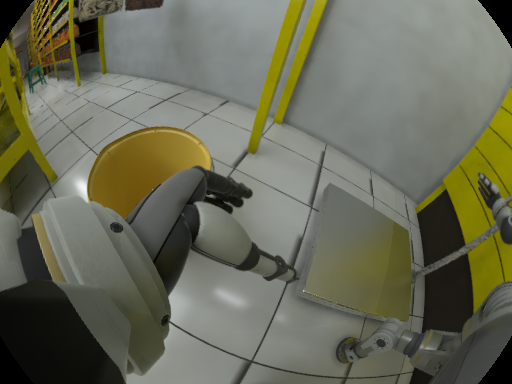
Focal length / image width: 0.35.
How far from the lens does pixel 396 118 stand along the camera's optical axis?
27.19 inches

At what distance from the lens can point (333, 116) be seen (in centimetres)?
87.3

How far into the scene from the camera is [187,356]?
0.954 feet

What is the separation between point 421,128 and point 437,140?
0.146m

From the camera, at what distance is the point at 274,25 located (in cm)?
62.5

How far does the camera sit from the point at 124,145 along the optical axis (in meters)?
0.347

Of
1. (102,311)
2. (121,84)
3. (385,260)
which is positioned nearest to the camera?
(102,311)

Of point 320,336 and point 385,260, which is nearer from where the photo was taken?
point 320,336

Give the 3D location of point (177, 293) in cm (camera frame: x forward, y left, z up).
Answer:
(39.3, 21.3, -27.6)

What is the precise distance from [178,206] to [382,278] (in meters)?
0.683

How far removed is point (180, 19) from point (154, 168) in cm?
113.0

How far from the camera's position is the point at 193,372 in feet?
0.865

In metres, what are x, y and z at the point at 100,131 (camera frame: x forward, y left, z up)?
(0.670, 0.860, 0.335)

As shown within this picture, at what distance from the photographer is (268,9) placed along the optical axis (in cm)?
56.1

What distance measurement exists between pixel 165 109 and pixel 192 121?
0.234 m

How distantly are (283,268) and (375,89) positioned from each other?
3.253 feet

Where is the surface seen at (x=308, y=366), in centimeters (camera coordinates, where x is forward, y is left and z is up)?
(32.0, -15.4, -51.1)

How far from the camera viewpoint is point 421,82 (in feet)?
1.582

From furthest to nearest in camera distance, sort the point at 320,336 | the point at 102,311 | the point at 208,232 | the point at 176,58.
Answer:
the point at 176,58
the point at 320,336
the point at 208,232
the point at 102,311

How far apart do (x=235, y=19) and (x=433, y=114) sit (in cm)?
121.3

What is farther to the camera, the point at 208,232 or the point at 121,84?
the point at 121,84

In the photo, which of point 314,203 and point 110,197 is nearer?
point 110,197

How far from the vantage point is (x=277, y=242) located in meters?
0.558
